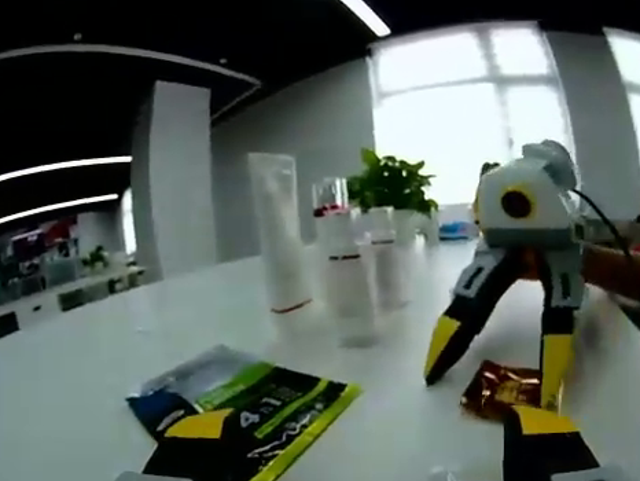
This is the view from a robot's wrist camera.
Measured from the camera, the spot at pixel (344, 114) is two hundred seventy-one centimetres away.
Measured from the camera, the spot at pixel (523, 171) is seventeen centimetres away.
Checking the spot at pixel (353, 268) against the spot at pixel (530, 99), the one with less depth is the spot at pixel (353, 268).
The range from the camera to the spot at pixel (398, 436) is twelve centimetres.
In camera coordinates, the spot at pixel (181, 146) has a depth of two hundred sixty-seven centimetres.
